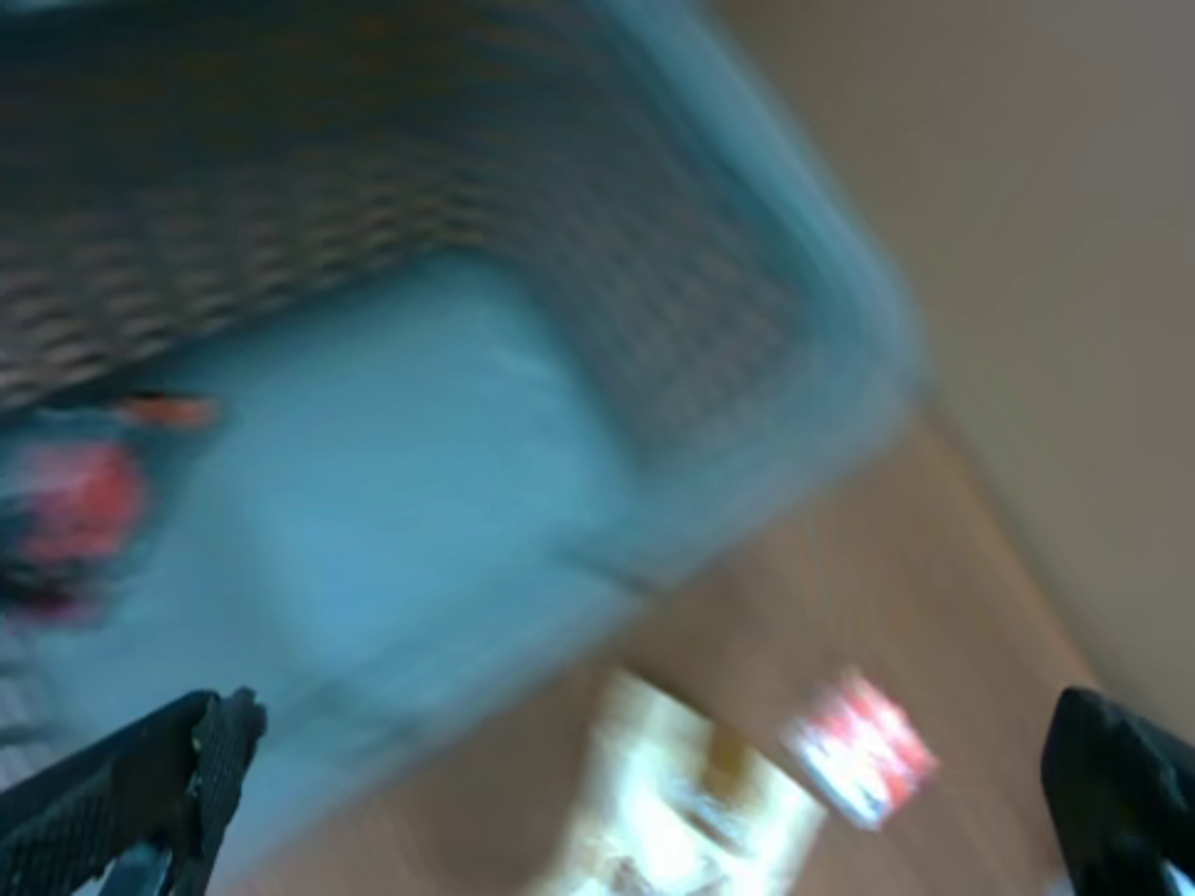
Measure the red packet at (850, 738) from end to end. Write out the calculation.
Actual size ≈ 9.5 cm
Opposite edges: (816, 704), (909, 797)
Size in pixels = sqrt((909 - 816)^2 + (797 - 704)^2) = 132 px
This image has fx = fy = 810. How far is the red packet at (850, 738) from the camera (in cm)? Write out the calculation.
Distance = focal length * actual size / size in pixels = 810 * 9.5 / 132 = 58.3 cm
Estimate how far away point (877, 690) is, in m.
0.602
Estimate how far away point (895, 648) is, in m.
0.619
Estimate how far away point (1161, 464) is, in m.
0.549
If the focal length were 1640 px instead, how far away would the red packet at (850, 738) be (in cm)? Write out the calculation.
Distance = focal length * actual size / size in pixels = 1640 * 9.5 / 132 = 118.0 cm
